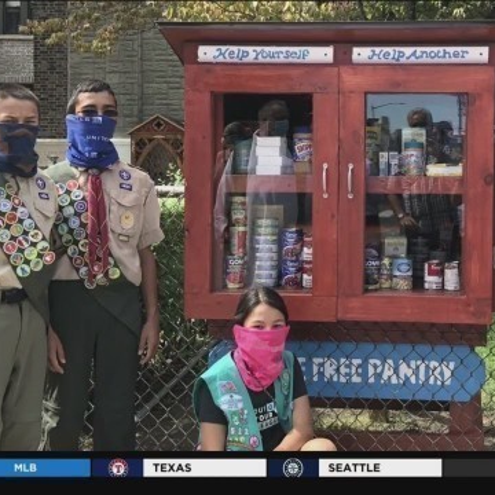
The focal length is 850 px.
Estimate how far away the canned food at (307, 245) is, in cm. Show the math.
Edges: (308, 233), (307, 261)
Actual span ~ 12.3 cm
Span in the image = sqrt((308 - 307)**2 + (261 - 233)**2) = 28 px
Distance from the camera = focal length * actual span / span in the image = 850 * 12.3 / 28 = 373.4 cm
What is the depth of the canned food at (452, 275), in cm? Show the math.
Edges: (451, 261), (451, 291)
Actual span ~ 13.0 cm
Span in the image = 291 - 261 = 30 px
Distance from the camera = focal length * actual span / span in the image = 850 * 13.0 / 30 = 368.3 cm
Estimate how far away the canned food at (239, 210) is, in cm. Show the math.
Edges: (238, 195), (238, 226)
Actual span ~ 13.7 cm
Span in the image = 226 - 195 = 31 px
Distance from the camera = focal length * actual span / span in the image = 850 * 13.7 / 31 = 375.6 cm
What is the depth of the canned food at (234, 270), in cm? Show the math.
Edges: (235, 255), (234, 289)
Actual span ~ 15.3 cm
Span in the image = sqrt((235 - 234)**2 + (289 - 255)**2) = 34 px
Distance from the camera = focal length * actual span / span in the image = 850 * 15.3 / 34 = 382.5 cm
